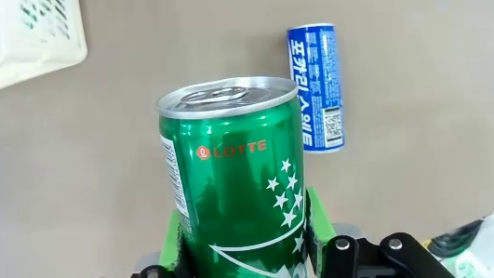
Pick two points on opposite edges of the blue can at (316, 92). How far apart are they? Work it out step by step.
Actual size: about 13.0 cm
Endpoints: (310, 24), (322, 152)
Size in pixels = sqrt((322 - 310)^2 + (152 - 24)^2) = 129 px
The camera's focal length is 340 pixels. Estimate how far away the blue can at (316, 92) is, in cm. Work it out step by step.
Depth = focal length * actual size / size in pixels = 340 * 13.0 / 129 = 34.3 cm
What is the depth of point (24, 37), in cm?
24.6
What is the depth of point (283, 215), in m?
0.110
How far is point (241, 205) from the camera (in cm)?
10.4
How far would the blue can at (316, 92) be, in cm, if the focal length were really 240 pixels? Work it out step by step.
Depth = focal length * actual size / size in pixels = 240 * 13.0 / 129 = 24.2 cm
